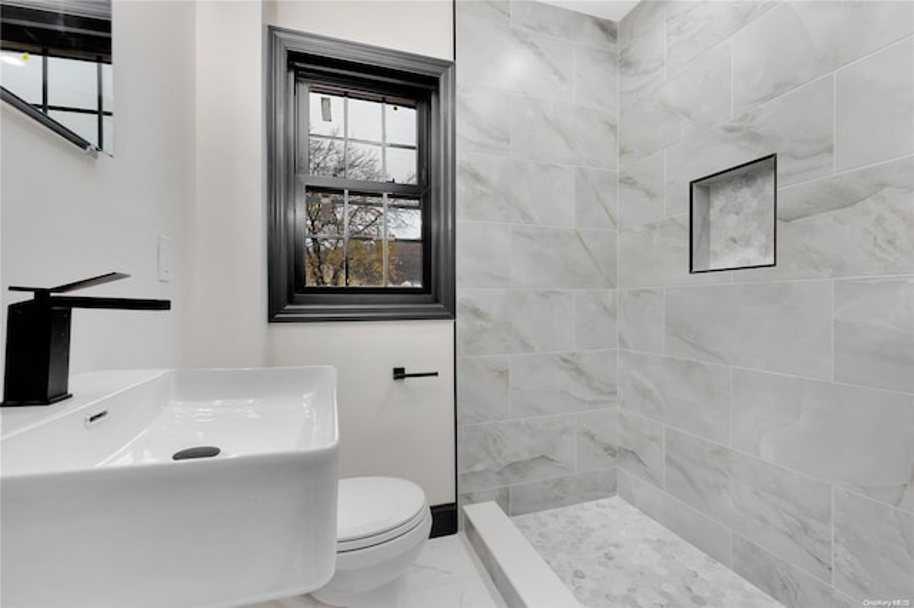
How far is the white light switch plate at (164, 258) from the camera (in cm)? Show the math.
Opposite edges: (164, 235), (163, 282)
Actual size ~ 13.8 cm
Size in pixels = sqrt((164 - 163)**2 + (282 - 235)**2) = 47 px
Focal length ~ 420 px
Depth = focal length * actual size / size in pixels = 420 * 13.8 / 47 = 123.3 cm
